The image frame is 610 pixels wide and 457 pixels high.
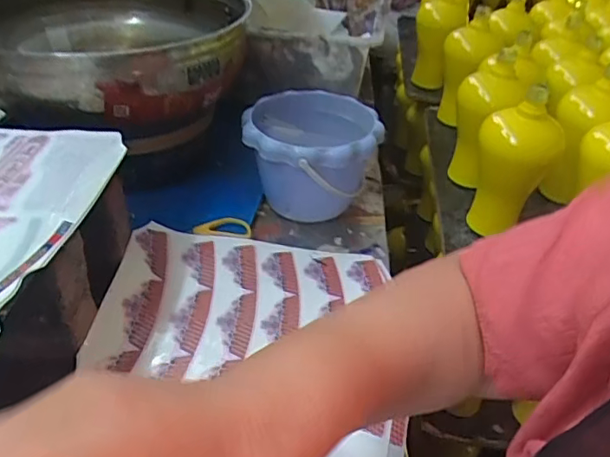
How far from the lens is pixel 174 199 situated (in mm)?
663

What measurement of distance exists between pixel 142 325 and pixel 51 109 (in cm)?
23.4

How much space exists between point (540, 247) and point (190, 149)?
48.8 cm

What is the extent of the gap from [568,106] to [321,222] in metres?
0.436

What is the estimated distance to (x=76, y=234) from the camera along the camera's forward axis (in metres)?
0.412

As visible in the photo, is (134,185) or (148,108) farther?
(134,185)

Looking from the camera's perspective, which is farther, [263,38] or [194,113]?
[263,38]

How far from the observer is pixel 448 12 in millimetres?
1283

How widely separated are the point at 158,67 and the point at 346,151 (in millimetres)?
207

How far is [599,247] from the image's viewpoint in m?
0.255

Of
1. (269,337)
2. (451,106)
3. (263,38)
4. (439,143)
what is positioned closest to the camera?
(269,337)

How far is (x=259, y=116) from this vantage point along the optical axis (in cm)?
65.1

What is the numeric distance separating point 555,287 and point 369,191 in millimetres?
447

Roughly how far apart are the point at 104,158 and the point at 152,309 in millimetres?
149

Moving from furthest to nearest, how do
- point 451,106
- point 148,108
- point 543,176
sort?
1. point 451,106
2. point 543,176
3. point 148,108

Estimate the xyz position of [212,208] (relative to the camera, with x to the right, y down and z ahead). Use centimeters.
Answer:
(-11.8, -2.6, 67.8)

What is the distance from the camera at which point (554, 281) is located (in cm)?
28.0

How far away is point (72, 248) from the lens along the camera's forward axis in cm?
40.6

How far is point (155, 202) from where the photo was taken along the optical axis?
2.138 feet

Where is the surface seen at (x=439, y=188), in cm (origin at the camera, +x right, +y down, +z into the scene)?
(23.6, -7.1, 93.2)

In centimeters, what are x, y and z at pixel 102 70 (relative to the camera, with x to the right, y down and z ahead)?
(-18.9, -14.8, 49.7)

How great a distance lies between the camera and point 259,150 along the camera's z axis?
573 millimetres

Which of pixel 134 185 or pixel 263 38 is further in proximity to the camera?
pixel 263 38
